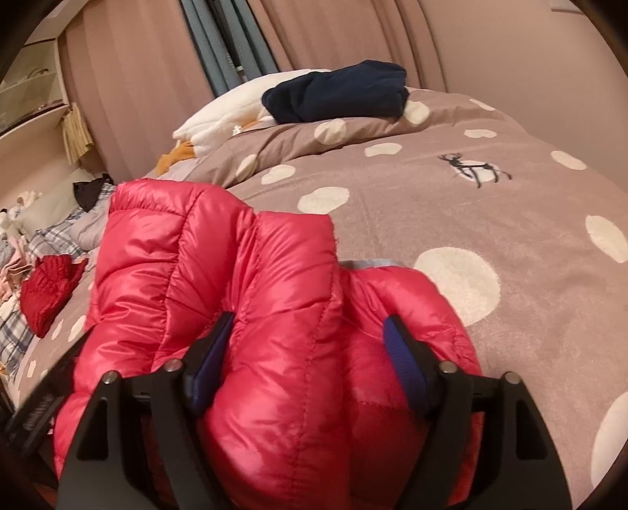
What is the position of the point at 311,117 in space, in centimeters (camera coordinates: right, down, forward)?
(-0.8, -30.7, 47.3)

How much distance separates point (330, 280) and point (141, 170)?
1.769m

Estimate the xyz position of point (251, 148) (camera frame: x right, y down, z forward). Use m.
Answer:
(-0.132, -0.221, 0.455)

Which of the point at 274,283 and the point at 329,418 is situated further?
the point at 274,283

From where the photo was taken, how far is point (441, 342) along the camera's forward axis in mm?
91

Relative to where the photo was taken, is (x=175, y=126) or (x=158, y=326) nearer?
(x=158, y=326)

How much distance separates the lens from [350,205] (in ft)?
0.873

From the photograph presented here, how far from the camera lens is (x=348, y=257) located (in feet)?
0.666

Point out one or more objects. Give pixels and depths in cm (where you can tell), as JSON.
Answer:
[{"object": "shelf", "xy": [31, 90]}, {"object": "white pillow", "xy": [236, 106], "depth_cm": 57.8}, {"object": "folded navy garment", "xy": [342, 94], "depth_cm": 42.3}, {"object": "red knit garment", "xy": [47, 286]}]

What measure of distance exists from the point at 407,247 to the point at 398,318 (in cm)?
9.8

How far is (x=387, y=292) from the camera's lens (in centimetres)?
11.8

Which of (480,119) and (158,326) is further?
(480,119)

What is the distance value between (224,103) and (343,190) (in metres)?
0.570

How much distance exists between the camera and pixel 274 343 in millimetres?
79

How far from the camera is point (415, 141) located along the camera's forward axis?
0.370m

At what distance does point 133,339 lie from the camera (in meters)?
0.085

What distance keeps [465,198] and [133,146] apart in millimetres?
1792

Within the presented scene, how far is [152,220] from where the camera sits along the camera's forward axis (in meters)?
0.107
